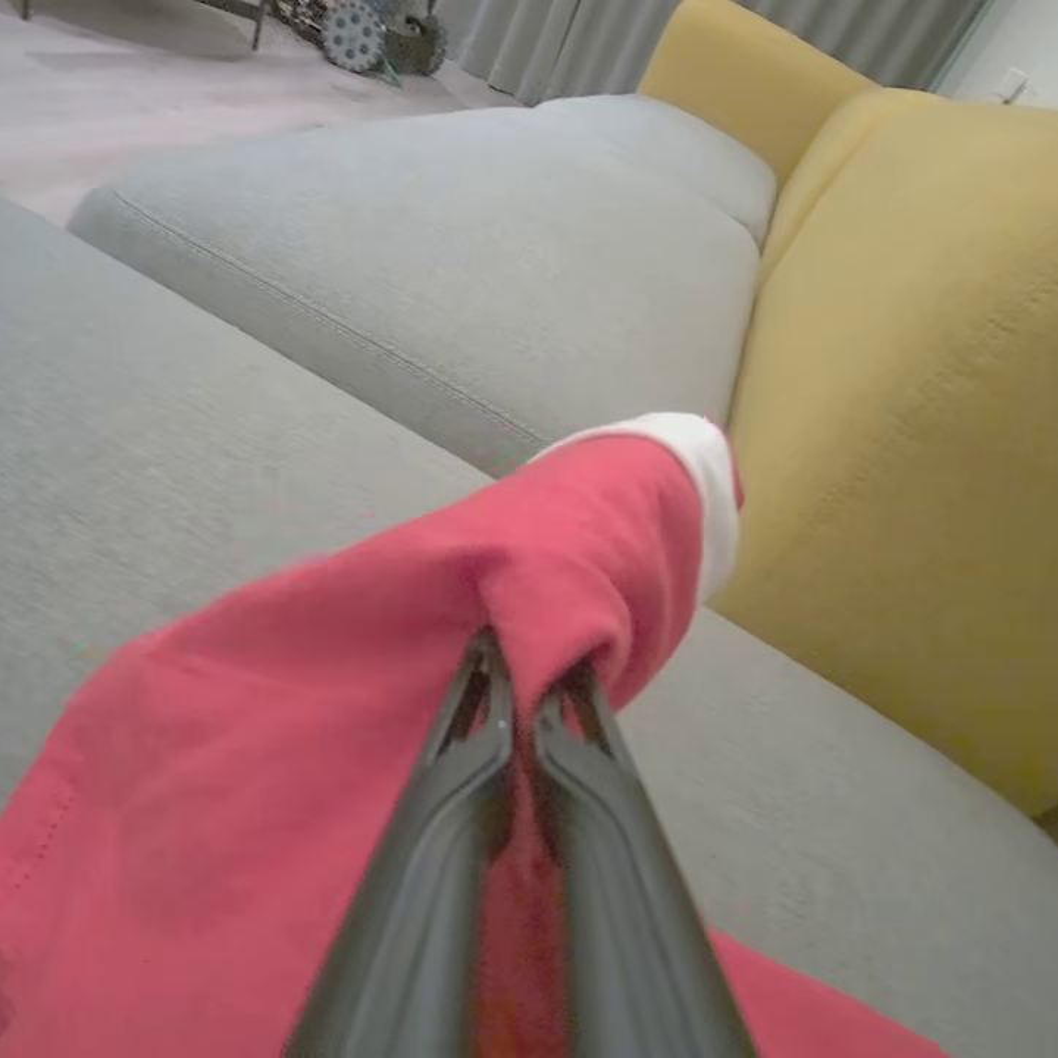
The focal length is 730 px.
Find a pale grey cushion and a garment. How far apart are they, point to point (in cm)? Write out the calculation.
Pale grey cushion: pixel (492, 276), depth ≈ 62.2 cm
Garment: pixel (134, 916), depth ≈ 12.2 cm
Offset in the image plane ≈ 32.6 cm
Depth offset = 62.2 − 12.2 = 50.0 cm
Straight-line distance = √(offset in the image plane² + depth offset²) = √(32.6² + 50.0²) = 59.7 cm
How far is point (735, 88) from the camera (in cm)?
227.4
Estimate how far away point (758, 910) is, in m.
0.266
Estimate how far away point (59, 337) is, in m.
0.327
